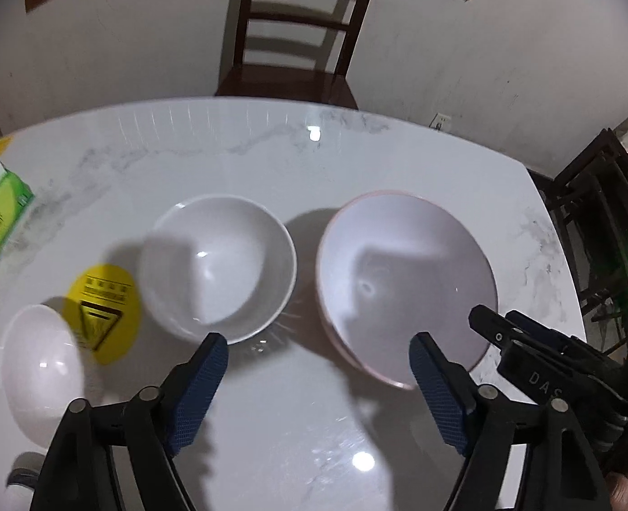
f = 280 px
distance camera to pixel (504, 163): 44.2 cm
real distance pixel (544, 160) to pixel (199, 263): 197.9 cm
camera range to pixel (404, 169): 35.3 cm
pixel (391, 281) distance to camera: 26.7 cm
